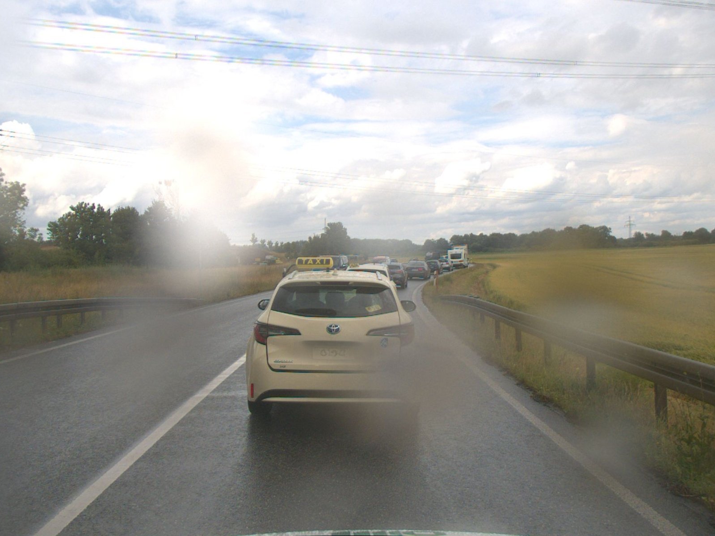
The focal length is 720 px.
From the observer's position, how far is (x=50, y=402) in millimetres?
7954

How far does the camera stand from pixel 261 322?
6.70 metres

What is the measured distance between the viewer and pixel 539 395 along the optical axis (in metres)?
8.64

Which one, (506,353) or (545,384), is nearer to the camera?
(545,384)

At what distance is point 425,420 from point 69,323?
13137 millimetres

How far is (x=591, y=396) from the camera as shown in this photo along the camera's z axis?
8040 millimetres

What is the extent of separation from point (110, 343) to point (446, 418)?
9372 mm

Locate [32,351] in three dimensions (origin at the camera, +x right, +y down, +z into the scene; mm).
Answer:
(-5649, 1379, 12491)

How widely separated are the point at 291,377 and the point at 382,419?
91cm

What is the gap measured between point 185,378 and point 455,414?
3942 mm

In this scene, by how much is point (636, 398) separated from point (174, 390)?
17.7 ft

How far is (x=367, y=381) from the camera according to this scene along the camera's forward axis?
6.33 metres

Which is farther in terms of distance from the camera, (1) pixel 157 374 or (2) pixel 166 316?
(2) pixel 166 316

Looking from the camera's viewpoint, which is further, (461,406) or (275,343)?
(461,406)

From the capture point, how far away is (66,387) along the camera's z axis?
8.76 metres

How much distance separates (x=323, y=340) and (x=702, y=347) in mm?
15152

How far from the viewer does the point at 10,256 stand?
7412 centimetres

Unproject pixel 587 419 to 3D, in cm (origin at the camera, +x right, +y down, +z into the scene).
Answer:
(228, 143, 718)

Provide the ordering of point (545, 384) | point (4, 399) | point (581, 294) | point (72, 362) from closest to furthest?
point (4, 399) → point (545, 384) → point (72, 362) → point (581, 294)

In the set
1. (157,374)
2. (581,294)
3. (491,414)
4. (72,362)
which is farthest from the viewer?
(581,294)

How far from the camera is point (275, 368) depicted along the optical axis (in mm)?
6389

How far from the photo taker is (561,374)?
9528 mm

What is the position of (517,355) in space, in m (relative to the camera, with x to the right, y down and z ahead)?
(2.57, 1.34, 11.65)
